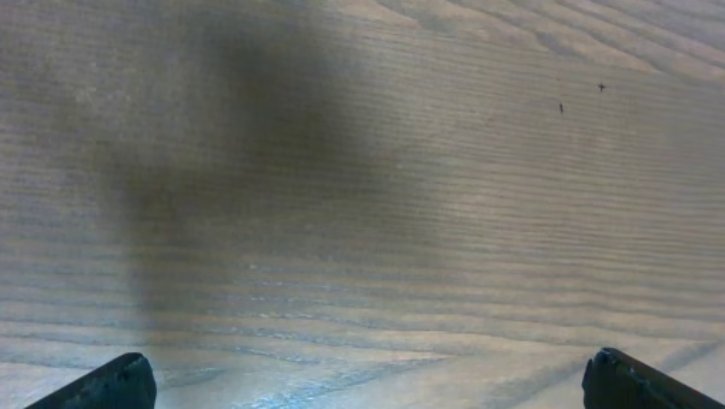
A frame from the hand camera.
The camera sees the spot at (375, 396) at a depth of 217 mm.
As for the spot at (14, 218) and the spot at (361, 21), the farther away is the spot at (361, 21).
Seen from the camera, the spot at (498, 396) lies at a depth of 235 mm.
